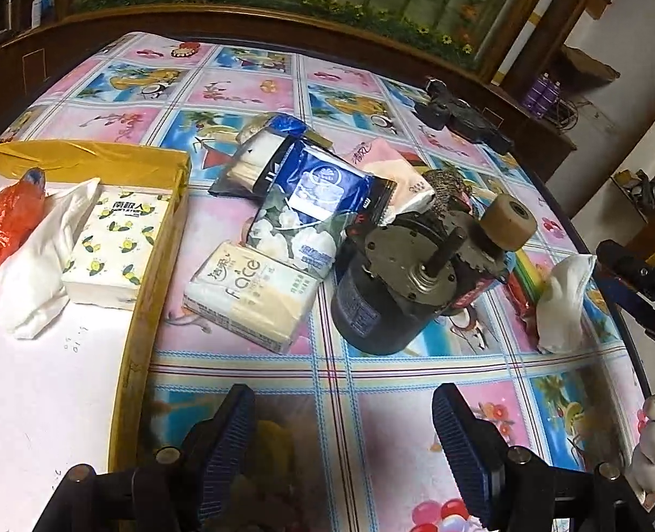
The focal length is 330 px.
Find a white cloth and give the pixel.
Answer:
(42, 266)

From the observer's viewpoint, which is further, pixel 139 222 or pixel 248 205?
pixel 248 205

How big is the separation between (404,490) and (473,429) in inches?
3.82

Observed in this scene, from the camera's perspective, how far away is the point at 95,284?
141mm

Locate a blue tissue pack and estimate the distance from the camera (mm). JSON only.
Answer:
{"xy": [316, 202], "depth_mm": 196}

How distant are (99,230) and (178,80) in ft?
1.01

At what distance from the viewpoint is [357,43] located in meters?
1.06

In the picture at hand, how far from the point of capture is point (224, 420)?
0.09 m

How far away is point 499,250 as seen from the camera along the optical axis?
21.1 cm

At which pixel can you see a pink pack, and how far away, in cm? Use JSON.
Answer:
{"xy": [397, 174], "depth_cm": 25.2}

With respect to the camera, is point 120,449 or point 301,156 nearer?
point 120,449

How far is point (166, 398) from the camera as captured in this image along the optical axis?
14.3 cm

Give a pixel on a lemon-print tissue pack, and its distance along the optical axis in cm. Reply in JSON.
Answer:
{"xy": [118, 252], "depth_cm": 15.3}

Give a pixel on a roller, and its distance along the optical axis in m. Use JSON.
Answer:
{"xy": [403, 277], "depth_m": 0.164}

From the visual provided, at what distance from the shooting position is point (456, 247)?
0.488ft

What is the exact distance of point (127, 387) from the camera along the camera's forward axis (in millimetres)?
107

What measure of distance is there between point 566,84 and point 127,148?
1.80 metres

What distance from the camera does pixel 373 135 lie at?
382 millimetres

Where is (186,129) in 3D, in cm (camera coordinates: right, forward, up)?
(-13.9, 29.1, 13.8)

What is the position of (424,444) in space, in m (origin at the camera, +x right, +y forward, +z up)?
(0.055, 0.164, -0.100)

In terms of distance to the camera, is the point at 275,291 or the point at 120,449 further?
the point at 275,291

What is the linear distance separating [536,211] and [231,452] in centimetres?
48.2

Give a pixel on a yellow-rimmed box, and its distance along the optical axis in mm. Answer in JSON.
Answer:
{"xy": [154, 272], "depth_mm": 146}
